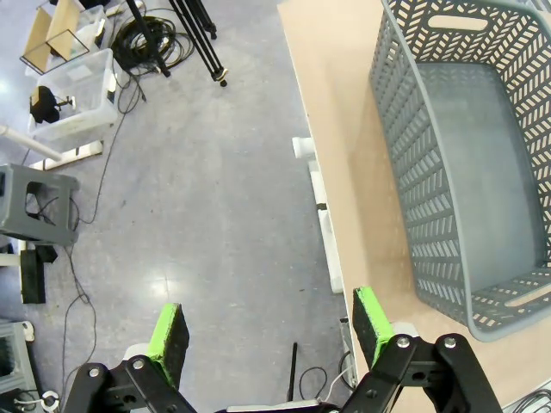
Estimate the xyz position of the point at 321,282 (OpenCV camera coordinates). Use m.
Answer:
(0.179, 0.277, 1.146)

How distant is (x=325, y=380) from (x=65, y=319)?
1.24 m

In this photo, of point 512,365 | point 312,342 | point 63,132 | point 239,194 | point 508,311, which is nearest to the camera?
point 508,311

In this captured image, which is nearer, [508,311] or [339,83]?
[508,311]

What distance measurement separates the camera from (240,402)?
3.593ft

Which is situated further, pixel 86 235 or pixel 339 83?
pixel 86 235

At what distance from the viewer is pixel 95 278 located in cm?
123.8

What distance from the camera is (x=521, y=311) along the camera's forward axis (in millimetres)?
187

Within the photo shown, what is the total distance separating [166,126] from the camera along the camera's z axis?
4.291ft

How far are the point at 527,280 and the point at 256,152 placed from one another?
1.09m

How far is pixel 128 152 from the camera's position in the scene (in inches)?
51.55

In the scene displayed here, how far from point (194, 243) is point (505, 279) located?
3.612 ft

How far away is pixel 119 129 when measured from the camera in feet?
4.38

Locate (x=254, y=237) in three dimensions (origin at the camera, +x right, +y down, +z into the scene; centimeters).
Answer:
(-7.6, 10.7, 119.5)

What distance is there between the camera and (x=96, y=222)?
4.187 feet

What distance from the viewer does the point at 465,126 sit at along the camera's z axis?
31.5cm

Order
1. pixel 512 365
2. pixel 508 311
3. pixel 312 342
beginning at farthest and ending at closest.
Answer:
pixel 312 342 → pixel 512 365 → pixel 508 311

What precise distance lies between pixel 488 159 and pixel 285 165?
953 millimetres

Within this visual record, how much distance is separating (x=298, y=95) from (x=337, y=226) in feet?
3.56

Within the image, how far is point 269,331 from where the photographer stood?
1.13 meters

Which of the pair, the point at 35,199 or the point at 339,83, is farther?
the point at 35,199

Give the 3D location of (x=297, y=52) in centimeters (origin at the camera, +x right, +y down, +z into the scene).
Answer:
(2.9, -19.2, 35.0)

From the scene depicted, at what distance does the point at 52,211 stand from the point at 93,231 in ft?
1.04
